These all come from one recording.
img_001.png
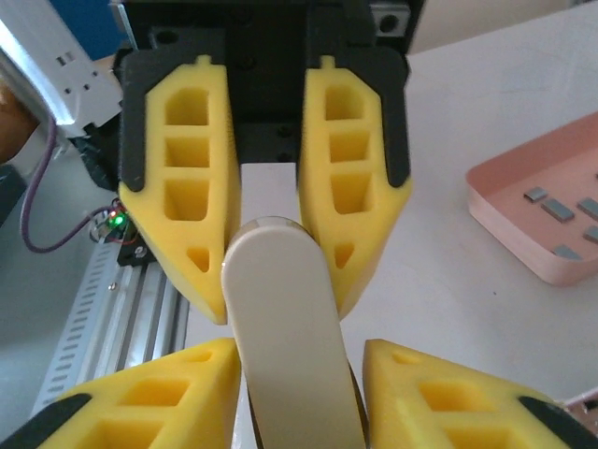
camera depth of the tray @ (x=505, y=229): 31.6 centimeters
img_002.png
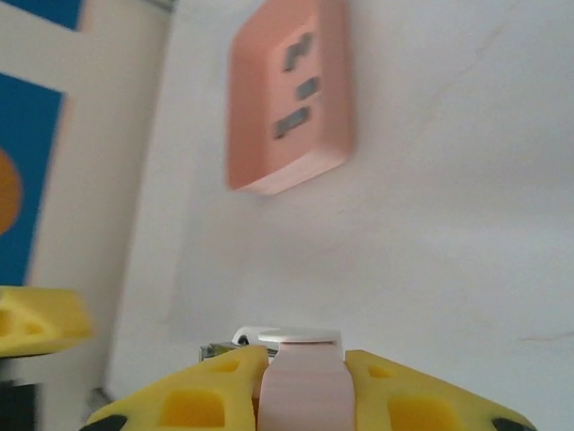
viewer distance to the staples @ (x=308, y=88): 38.4 centimeters
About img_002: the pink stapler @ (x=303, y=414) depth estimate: 6.7 centimeters
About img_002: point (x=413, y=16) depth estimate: 31.0 centimeters
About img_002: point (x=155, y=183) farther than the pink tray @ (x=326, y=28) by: 33.3 centimeters
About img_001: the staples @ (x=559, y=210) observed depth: 33.9 centimeters
